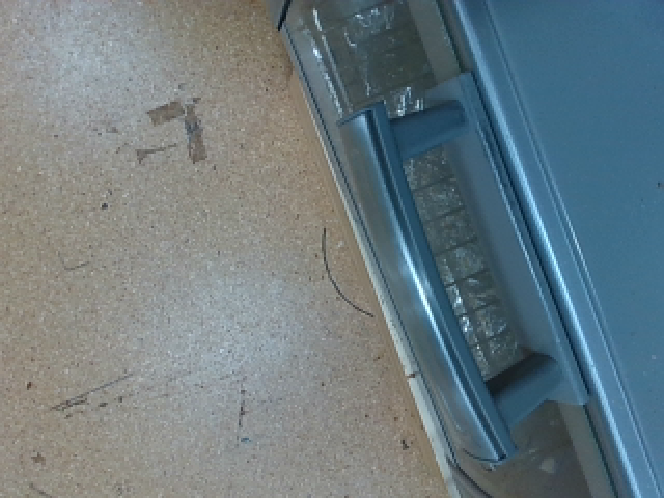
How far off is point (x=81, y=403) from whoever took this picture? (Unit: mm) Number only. 449
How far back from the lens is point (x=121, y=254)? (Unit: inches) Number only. 17.6
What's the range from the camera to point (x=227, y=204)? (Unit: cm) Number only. 45.4
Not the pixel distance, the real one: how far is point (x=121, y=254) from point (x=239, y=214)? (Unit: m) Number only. 0.086
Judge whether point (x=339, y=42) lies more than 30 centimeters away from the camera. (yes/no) Yes.
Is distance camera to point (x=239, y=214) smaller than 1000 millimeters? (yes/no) Yes.
